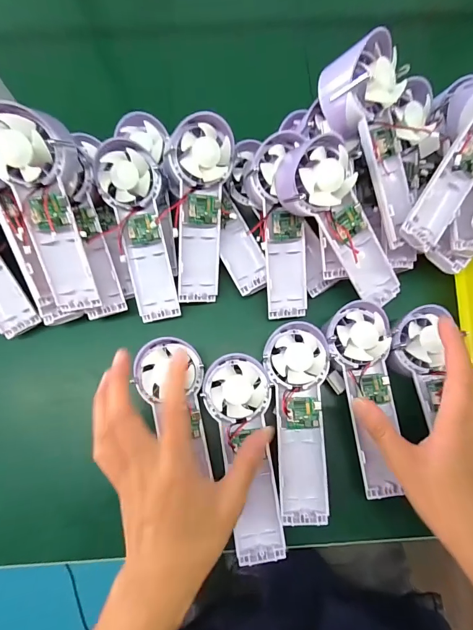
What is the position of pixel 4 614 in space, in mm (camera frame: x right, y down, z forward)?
(-791, 1018, 1219)

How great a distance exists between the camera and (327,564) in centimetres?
38.8

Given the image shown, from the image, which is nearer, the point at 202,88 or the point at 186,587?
the point at 186,587

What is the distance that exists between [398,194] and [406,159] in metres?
0.047

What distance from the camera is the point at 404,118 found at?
33.8 centimetres

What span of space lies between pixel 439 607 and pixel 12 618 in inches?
58.80

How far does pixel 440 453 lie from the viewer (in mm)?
262

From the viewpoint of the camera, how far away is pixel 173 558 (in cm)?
24.4

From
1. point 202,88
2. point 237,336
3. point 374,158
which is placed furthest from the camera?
point 202,88

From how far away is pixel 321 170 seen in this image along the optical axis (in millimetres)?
298

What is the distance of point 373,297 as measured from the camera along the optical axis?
36.6cm

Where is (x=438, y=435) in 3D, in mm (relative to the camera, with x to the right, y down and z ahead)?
(149, 89, 265)

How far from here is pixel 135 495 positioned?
0.262 metres

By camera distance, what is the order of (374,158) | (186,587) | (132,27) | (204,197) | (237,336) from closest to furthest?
(186,587) → (374,158) → (204,197) → (237,336) → (132,27)

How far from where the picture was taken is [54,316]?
1.182ft

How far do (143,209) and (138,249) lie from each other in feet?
0.134

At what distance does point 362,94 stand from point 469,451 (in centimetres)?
29.3

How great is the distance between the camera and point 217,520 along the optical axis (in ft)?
0.848

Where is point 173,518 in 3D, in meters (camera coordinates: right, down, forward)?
(-0.044, 0.142, 0.249)

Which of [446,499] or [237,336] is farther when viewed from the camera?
[237,336]

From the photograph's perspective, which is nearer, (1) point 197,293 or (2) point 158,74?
(1) point 197,293

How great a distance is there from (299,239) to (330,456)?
22.7 centimetres

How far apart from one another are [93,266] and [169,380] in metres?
0.169
